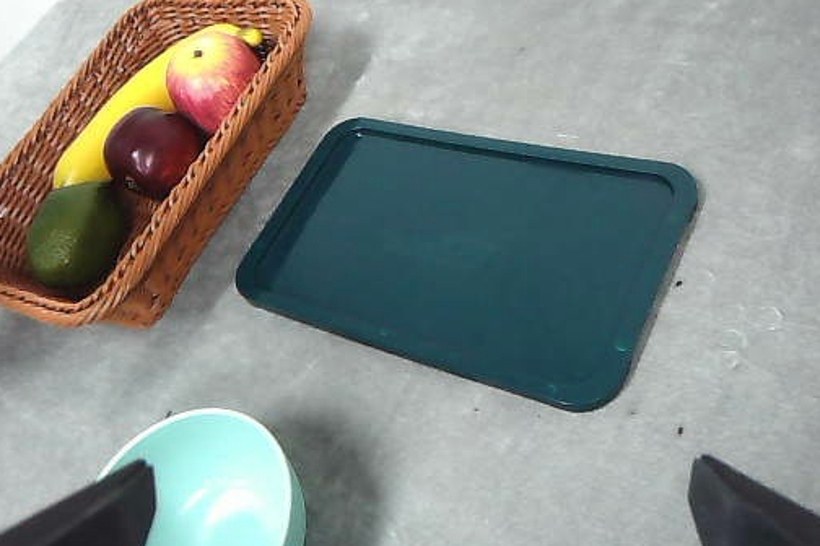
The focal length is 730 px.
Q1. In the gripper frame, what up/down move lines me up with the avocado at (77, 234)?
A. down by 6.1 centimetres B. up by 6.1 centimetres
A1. A

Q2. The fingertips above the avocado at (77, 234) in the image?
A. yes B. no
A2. B

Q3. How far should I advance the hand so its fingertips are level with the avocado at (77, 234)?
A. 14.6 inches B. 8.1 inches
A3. A

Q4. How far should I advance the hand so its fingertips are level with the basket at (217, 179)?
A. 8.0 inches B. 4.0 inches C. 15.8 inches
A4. C

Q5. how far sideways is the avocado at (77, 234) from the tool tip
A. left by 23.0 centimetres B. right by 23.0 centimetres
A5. A

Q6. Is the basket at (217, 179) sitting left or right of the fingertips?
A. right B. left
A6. B

